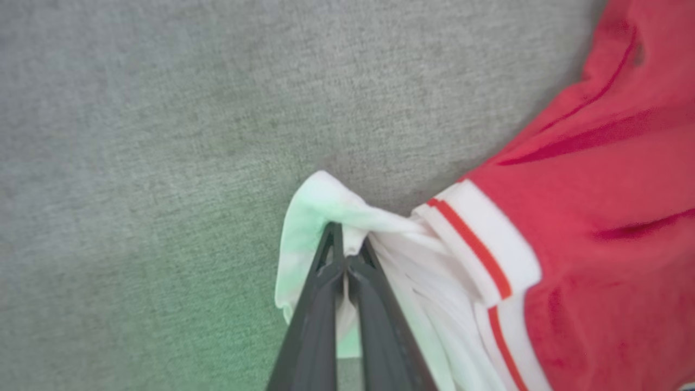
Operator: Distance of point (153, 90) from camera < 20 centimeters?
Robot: Yes
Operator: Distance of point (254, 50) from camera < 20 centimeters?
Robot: Yes
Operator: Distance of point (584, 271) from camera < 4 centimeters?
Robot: No
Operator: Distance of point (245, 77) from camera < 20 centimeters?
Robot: Yes
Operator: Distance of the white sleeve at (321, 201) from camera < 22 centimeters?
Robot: Yes
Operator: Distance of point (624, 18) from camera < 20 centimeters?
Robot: Yes
